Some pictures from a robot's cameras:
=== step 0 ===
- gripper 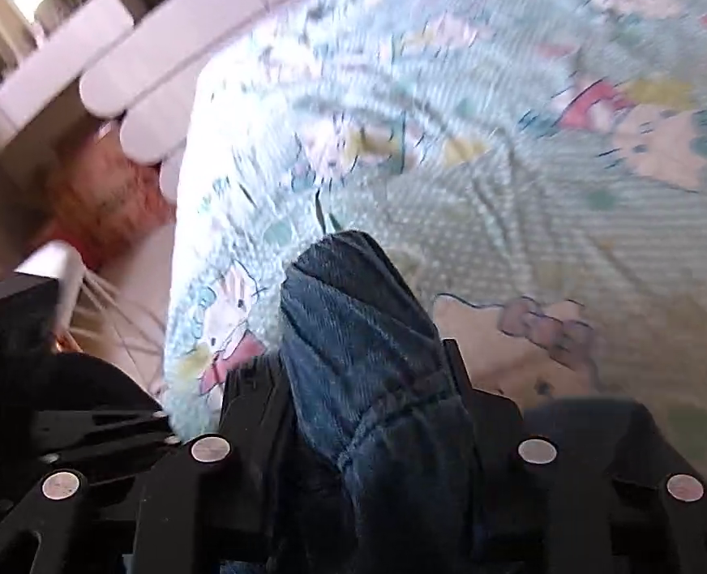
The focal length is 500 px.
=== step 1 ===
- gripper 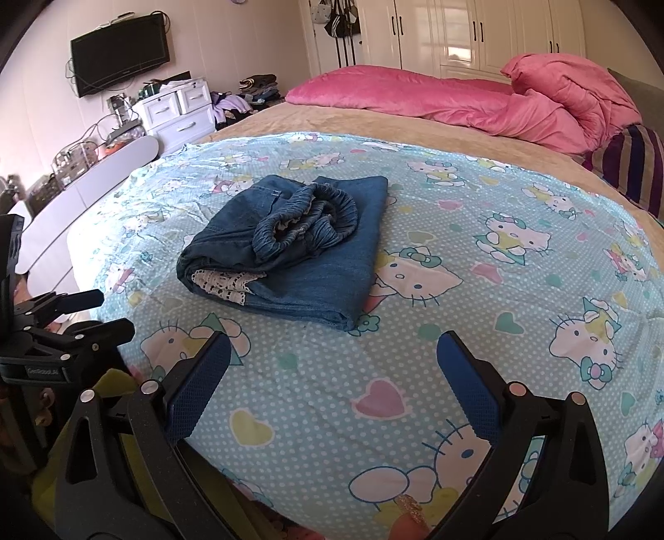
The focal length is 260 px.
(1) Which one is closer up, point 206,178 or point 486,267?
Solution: Point 486,267.
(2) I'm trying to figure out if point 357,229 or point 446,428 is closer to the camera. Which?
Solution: Point 446,428.
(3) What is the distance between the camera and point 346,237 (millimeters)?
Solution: 261 mm.
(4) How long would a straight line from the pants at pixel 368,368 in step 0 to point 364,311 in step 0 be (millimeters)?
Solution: 17 mm.
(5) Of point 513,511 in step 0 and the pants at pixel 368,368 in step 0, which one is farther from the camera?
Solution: The pants at pixel 368,368 in step 0.
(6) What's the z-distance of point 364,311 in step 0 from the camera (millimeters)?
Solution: 140 mm.
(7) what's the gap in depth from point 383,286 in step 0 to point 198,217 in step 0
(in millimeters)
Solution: 280 mm.
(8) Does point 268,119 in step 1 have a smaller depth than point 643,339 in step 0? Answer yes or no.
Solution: No.
